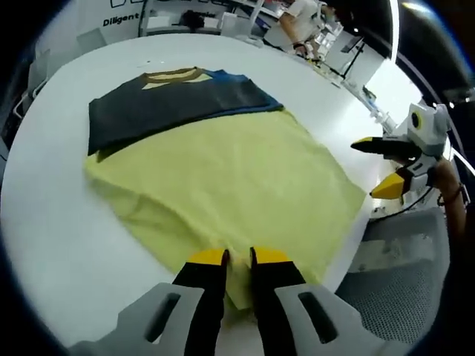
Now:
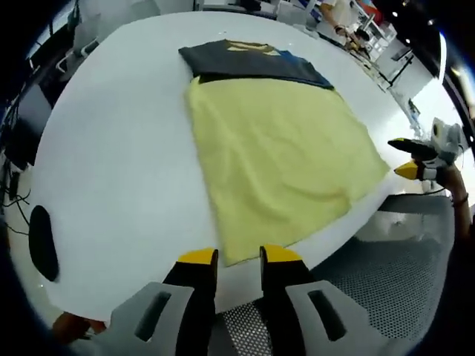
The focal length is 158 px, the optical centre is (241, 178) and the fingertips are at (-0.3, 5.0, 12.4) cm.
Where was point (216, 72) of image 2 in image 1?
[117, 139]
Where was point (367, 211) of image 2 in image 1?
[350, 255]
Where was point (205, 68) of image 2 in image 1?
[104, 137]
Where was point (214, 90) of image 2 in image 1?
[123, 160]
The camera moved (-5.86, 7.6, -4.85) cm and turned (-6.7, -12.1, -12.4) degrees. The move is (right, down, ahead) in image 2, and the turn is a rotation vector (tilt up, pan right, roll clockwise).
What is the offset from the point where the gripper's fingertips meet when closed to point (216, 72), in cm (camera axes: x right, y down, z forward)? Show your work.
Same point in image 1: (117, 139)
Lens distortion: too large to triangulate
Estimated depth ≈ 20.3 cm
Right of the camera ≈ -3.8 cm
Down from the camera ≈ -16.6 cm
Offset = (right, down, depth) - fingertips = (-3.8, -16.6, 20.3) - (-0.3, 5.0, 12.4) = (-3.5, -21.6, 7.9) cm
Between the fingers? no
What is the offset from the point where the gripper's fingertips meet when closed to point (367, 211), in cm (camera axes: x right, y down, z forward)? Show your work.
Same point in image 1: (350, 255)
Lens distortion: too large to triangulate
Estimated depth ≈ 18.7 cm
Right of the camera ≈ 20.3 cm
Down from the camera ≈ 5.4 cm
Offset = (right, down, depth) - fingertips = (20.3, 5.4, 18.7) - (-0.3, 5.0, 12.4) = (20.6, 0.4, 6.3) cm
Between the fingers? no
